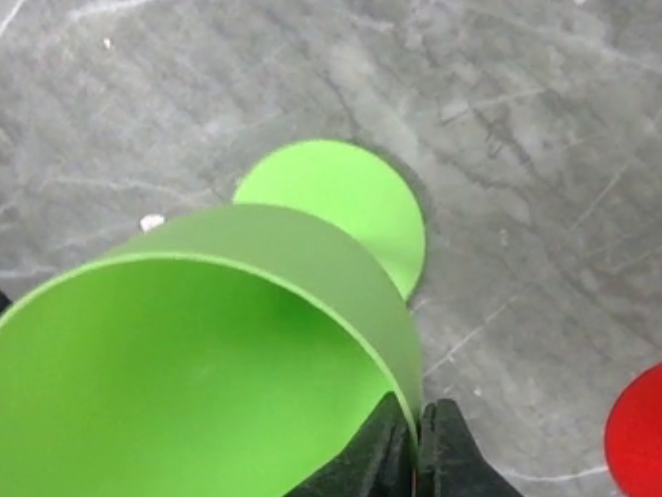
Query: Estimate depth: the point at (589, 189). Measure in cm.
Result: I'd say 27.1 cm.
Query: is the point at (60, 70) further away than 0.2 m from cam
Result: Yes.
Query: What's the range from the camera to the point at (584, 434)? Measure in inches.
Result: About 11.5 in.
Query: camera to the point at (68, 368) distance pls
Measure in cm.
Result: Approximately 15.8 cm.
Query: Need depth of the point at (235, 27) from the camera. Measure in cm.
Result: Roughly 29.0 cm.
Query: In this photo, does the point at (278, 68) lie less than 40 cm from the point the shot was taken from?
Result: Yes.
